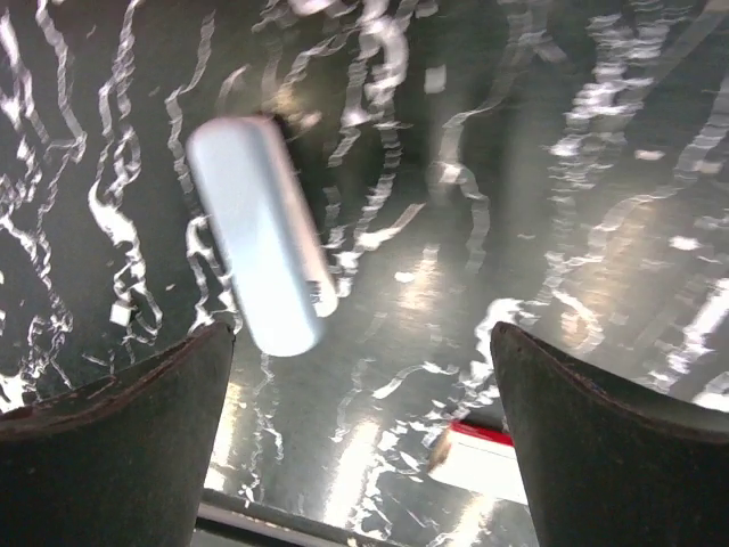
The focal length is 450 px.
> What margin of depth does the spot at pixel (x=702, y=342) have over the spot at pixel (x=691, y=29)?
0.052 m
> What margin of depth does the spot at pixel (x=707, y=62) have over the spot at pixel (x=557, y=487)?
0.086 m
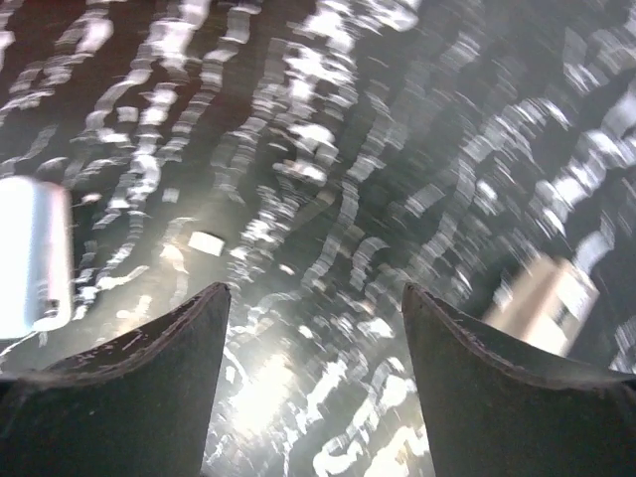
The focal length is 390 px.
> What margin of depth does the spot at pixel (x=26, y=85) have over the spot at pixel (x=218, y=330)?
0.159 m
> What margin of depth does the spot at pixel (x=226, y=69) have over the spot at pixel (x=192, y=333)?
0.188 m
